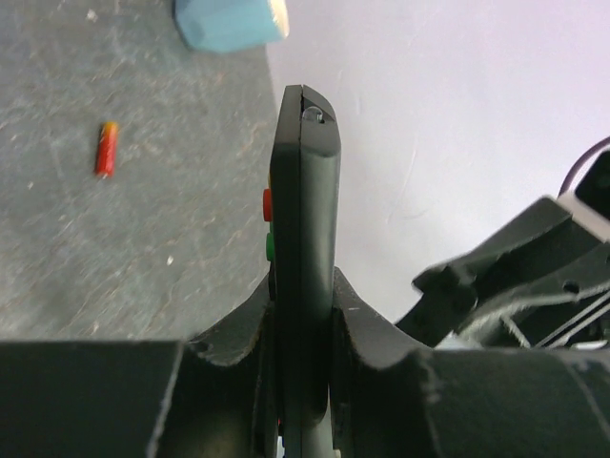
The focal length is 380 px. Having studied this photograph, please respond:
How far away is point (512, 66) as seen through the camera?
701 millimetres

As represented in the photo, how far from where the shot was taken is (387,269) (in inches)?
31.34

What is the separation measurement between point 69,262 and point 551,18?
847 millimetres

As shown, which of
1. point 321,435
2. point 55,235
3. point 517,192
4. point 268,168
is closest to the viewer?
point 321,435

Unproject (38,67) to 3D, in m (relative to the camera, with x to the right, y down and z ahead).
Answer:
(-0.171, -0.102, 0.232)

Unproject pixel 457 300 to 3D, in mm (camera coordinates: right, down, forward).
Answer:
(78, 37, 196)

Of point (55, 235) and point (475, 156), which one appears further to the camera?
point (475, 156)

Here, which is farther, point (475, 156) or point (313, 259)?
point (475, 156)

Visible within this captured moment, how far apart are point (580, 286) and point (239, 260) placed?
0.365 meters

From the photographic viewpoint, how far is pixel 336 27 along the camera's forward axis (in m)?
0.756

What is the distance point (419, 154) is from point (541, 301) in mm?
597

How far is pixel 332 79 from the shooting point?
0.769 meters

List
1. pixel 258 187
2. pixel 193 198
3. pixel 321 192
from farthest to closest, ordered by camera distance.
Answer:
pixel 258 187, pixel 193 198, pixel 321 192

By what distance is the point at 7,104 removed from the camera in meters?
0.209

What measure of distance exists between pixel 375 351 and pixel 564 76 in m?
0.829

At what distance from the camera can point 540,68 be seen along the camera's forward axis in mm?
692

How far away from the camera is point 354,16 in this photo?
747mm

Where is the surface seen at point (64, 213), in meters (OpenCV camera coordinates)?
(-0.155, -0.010, 0.233)

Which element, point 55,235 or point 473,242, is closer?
point 55,235

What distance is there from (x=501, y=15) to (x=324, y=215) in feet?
2.679

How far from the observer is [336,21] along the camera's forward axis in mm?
754

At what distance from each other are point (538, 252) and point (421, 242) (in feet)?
1.802

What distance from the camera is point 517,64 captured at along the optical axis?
699mm
